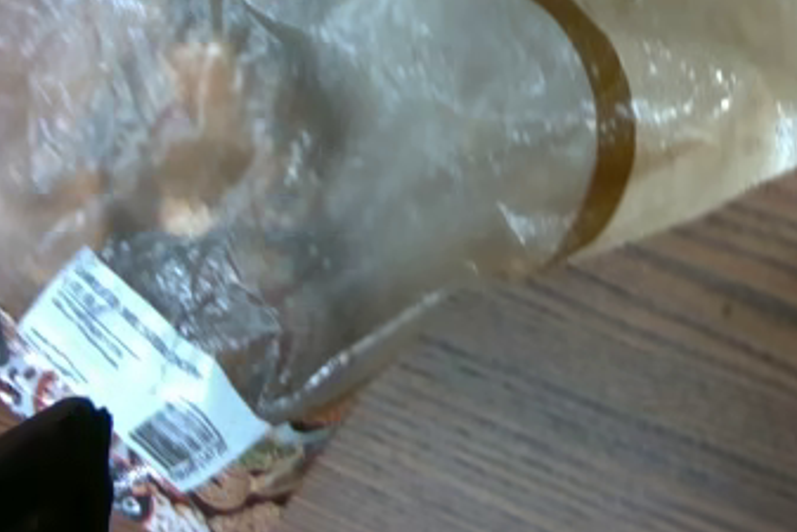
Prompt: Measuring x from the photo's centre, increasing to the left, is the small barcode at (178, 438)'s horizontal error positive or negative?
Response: positive

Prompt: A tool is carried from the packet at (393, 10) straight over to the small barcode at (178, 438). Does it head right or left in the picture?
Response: left

